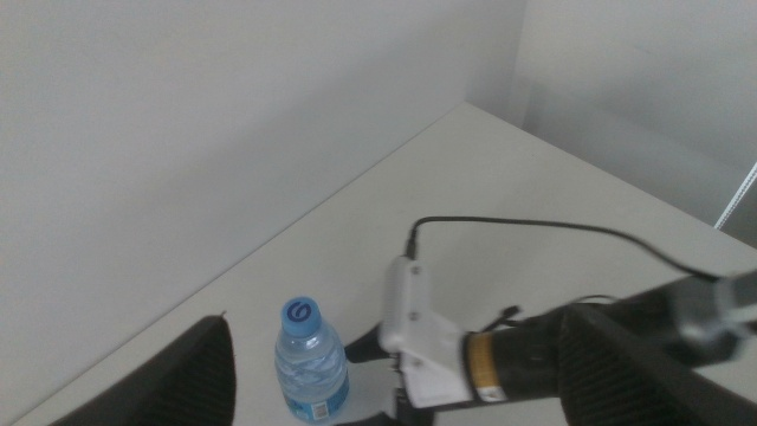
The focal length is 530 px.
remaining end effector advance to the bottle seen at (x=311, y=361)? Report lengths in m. Roughly 0.27 metres ahead of the tips.
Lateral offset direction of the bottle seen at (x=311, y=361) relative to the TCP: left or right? Left, as far as I can tell.
